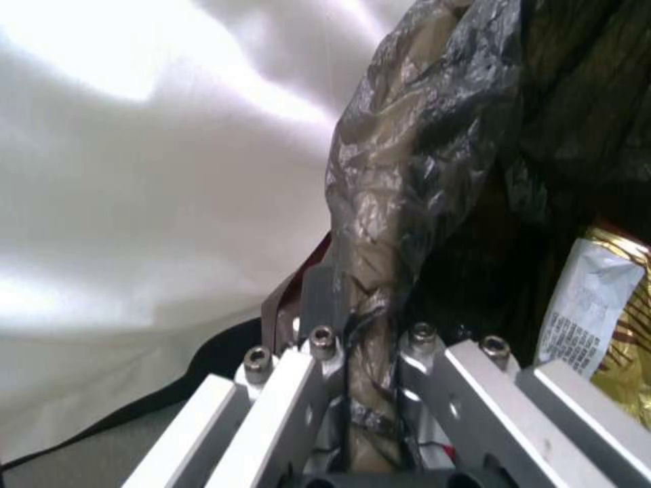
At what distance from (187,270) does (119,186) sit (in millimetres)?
53

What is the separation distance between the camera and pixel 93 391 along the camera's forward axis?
0.788 ft

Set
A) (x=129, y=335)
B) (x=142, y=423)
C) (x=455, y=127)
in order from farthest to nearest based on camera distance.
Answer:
1. (x=142, y=423)
2. (x=129, y=335)
3. (x=455, y=127)

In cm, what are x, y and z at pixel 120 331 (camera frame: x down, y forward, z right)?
(3.9, 20.0, -12.5)

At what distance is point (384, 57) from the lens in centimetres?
11.7

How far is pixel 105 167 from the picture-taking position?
16.5 centimetres

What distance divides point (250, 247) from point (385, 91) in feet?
0.436

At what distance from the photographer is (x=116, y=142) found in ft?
0.533

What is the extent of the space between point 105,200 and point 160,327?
6.9cm

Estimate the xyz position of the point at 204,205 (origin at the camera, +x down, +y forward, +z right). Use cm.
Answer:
(-1.8, 19.5, -7.1)

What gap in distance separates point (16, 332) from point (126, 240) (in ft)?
0.220

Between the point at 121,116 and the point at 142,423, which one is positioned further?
the point at 142,423

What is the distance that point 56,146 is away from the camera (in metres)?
0.153

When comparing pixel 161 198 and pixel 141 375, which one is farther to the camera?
pixel 141 375

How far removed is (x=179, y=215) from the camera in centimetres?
19.1

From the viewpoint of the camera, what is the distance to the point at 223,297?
0.222m

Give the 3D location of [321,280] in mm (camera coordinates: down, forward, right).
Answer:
(10, 124, -1)

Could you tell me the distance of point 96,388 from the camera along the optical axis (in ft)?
0.786

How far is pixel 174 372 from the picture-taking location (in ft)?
0.911

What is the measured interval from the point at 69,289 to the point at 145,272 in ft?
0.125

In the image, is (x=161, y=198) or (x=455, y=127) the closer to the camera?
(x=455, y=127)

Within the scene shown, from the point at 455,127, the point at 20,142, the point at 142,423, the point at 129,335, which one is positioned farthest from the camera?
the point at 142,423
